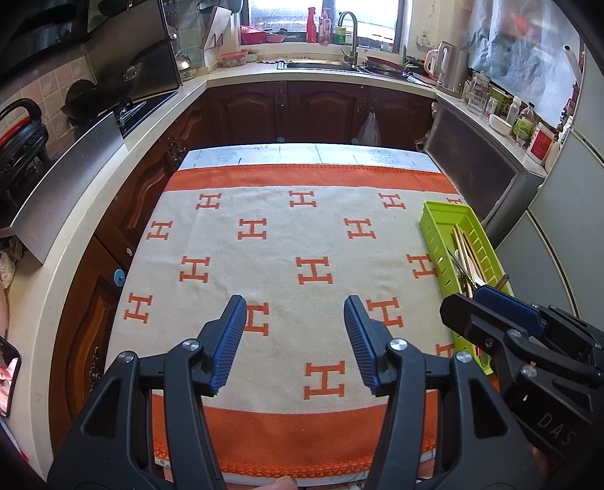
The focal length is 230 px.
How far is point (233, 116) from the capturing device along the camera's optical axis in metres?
0.93

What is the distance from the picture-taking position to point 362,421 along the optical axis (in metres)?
0.19

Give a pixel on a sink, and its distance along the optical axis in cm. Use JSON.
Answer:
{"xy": [347, 66], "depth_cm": 105.3}

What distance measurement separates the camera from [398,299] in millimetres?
293

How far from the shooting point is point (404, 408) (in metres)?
0.05

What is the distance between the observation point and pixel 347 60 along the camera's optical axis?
105.6 cm

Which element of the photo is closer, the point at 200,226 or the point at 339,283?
the point at 339,283

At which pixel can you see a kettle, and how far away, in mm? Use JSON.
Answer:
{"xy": [451, 68], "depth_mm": 744}

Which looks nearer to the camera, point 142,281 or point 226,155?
point 142,281

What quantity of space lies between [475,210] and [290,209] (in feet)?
2.56

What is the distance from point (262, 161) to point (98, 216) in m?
0.37

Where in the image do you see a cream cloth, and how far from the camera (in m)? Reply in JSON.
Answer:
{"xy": [302, 234], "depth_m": 0.366}

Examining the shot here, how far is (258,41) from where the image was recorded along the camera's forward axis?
1048 mm

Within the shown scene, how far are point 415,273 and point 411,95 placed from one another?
3.213ft

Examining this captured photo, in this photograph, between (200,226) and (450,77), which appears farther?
(450,77)

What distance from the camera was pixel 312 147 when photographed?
55.2cm

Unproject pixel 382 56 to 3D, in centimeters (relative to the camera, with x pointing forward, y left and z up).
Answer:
(110.4, -56.6, 118.5)

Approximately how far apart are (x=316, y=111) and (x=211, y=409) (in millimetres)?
1083

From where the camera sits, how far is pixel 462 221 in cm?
37.6

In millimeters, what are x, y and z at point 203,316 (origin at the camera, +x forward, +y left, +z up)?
(274, 121, -104)
